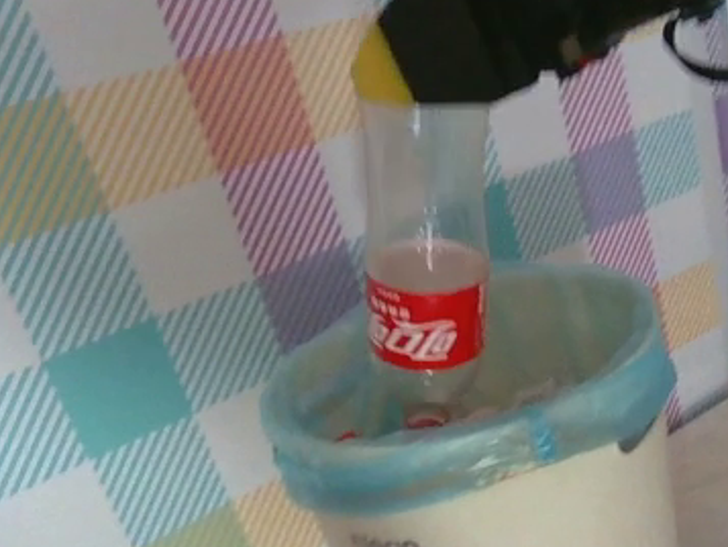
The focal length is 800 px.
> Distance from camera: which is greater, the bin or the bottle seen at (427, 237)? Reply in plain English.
Comparing how far the bin and the bottle seen at (427, 237) are from the camera, the farther is the bin.
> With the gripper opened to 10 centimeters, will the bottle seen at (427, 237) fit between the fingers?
Yes.
